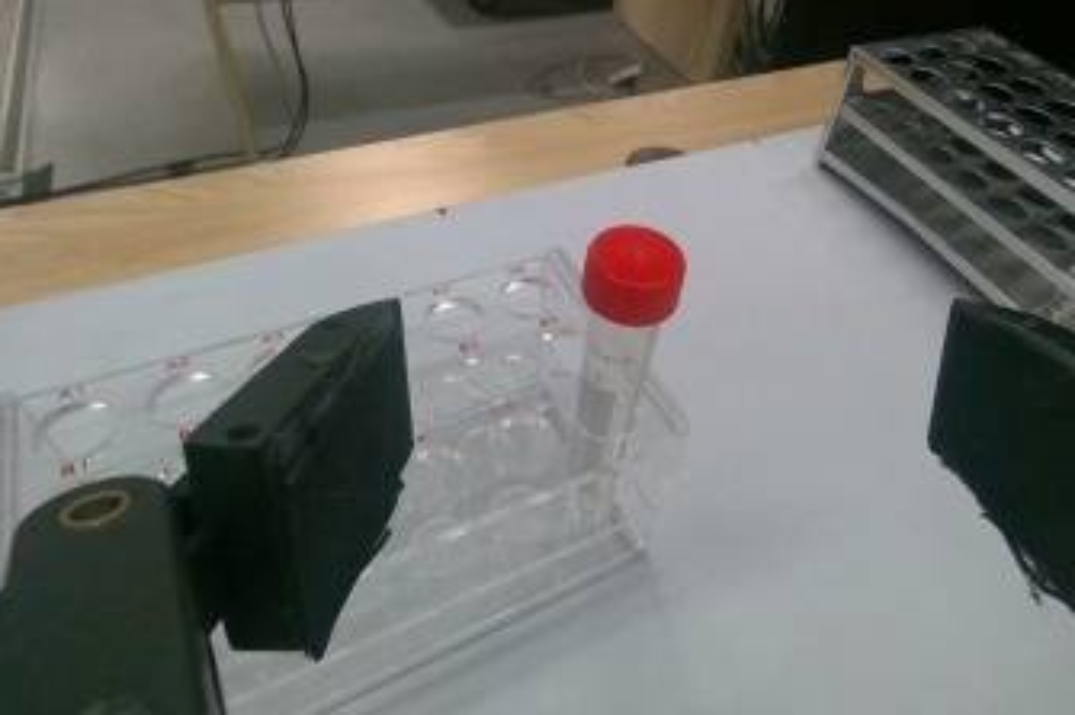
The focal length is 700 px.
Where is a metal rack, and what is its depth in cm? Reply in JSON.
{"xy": [993, 152], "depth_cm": 31.2}
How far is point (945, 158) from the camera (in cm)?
35.8
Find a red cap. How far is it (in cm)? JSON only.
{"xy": [636, 258], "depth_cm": 14.4}
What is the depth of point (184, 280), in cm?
29.9
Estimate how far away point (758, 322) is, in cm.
32.0
